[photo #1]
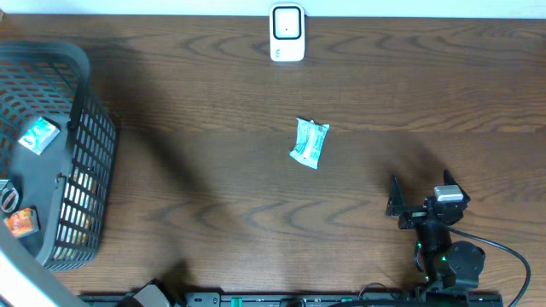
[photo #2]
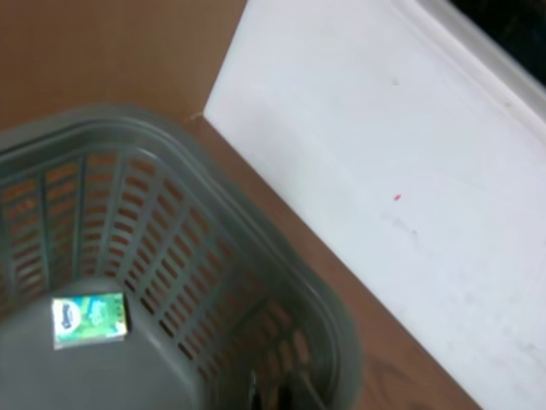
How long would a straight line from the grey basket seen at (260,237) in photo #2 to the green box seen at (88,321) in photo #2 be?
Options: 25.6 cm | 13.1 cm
25.6 cm
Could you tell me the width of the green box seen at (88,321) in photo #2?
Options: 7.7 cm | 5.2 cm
7.7 cm
